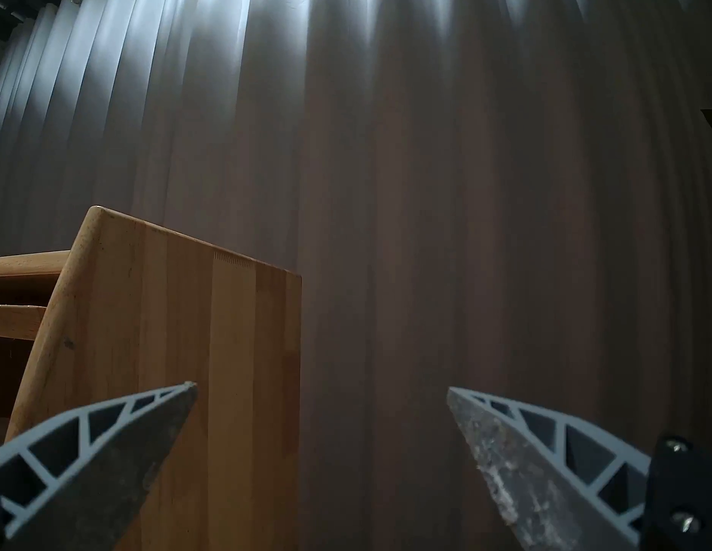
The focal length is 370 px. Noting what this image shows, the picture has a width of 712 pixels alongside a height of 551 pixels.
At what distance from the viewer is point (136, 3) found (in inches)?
53.98

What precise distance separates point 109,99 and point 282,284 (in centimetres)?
149.7

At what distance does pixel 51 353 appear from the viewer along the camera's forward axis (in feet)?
0.483

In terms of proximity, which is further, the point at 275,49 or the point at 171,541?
the point at 275,49

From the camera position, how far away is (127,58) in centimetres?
132.4

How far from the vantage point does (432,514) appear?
83.7 cm

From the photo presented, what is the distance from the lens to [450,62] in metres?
1.017

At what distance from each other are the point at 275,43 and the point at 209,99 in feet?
0.970

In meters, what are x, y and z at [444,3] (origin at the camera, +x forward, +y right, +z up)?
(1.053, 0.276, 0.822)

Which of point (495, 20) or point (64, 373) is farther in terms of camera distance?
point (495, 20)

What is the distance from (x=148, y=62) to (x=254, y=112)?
586 mm

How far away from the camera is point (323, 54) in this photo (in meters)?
1.116

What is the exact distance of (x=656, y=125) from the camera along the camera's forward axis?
85.9 centimetres

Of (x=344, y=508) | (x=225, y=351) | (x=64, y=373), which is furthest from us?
(x=344, y=508)

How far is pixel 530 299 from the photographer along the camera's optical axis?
869 mm

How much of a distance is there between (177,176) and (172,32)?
1.978ft

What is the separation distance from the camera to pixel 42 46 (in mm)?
1612

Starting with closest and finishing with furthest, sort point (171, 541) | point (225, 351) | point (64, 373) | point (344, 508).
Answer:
point (64, 373), point (171, 541), point (225, 351), point (344, 508)

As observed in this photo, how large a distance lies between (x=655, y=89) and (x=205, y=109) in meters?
1.366

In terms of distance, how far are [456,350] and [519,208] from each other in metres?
0.376

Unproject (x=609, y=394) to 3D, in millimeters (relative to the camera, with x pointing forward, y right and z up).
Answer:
(792, 574, -265)

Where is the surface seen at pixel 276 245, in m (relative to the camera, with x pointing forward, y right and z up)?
(1.092, -0.233, 0.093)

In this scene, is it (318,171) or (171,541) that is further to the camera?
(318,171)
